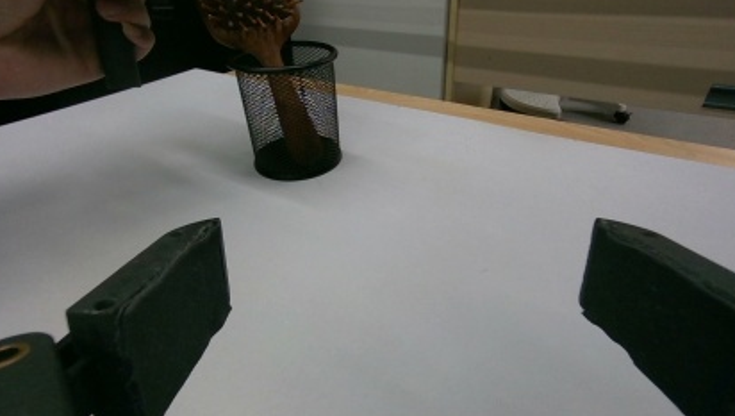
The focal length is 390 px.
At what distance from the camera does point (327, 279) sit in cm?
24.2

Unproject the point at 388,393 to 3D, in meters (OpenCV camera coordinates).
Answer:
(0.010, 0.086, 0.179)

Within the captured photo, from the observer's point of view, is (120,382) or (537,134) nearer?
(120,382)

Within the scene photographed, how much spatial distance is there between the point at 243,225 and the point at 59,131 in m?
0.340

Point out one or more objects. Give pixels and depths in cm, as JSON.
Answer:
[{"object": "cup", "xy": [295, 109], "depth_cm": 30.9}]

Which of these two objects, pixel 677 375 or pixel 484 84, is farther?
pixel 484 84

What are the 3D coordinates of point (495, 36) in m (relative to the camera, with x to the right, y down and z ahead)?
(0.446, -0.599, 1.351)

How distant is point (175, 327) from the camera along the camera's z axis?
71mm

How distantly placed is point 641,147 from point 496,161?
0.587 feet

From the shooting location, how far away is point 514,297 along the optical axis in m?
0.224

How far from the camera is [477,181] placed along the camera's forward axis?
1.088 ft

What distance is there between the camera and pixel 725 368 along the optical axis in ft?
0.206

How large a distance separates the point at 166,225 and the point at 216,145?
5.58 inches

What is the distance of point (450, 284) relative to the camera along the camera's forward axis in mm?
235

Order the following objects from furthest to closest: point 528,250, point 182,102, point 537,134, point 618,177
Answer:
point 182,102
point 537,134
point 618,177
point 528,250

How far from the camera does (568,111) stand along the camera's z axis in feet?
6.291

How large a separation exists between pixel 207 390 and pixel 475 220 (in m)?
0.202

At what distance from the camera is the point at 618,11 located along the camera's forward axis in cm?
112.3
